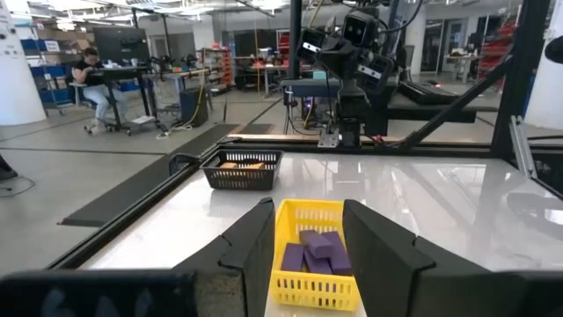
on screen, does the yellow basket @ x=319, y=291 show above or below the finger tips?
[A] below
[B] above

A

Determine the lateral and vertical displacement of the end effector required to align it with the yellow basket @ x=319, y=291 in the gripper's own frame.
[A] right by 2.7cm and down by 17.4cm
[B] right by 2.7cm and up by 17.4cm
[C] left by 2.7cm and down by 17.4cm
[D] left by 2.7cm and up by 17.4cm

A

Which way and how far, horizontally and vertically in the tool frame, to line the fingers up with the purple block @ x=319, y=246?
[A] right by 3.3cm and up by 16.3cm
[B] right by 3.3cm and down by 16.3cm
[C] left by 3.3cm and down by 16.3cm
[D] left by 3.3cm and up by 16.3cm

B

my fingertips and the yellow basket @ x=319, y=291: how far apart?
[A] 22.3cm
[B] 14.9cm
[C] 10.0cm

A

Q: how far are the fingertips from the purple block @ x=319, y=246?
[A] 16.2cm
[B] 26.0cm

B

